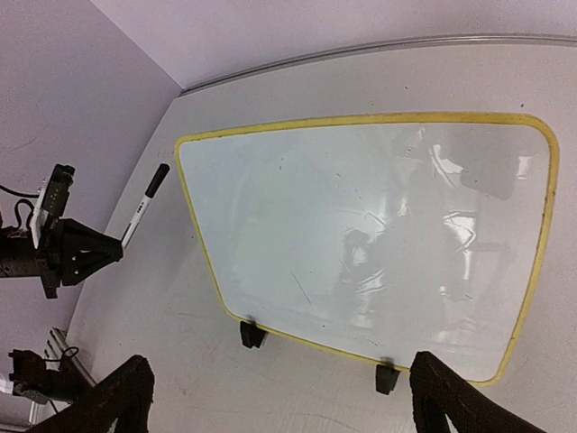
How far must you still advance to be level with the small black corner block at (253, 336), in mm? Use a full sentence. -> The fingertips would draw level with the small black corner block at (253, 336) after a forward move of 169 mm.
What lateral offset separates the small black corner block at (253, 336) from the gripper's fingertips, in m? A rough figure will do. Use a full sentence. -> The lateral move that lines the hand up with the small black corner block at (253, 336) is 0.03 m to the left.
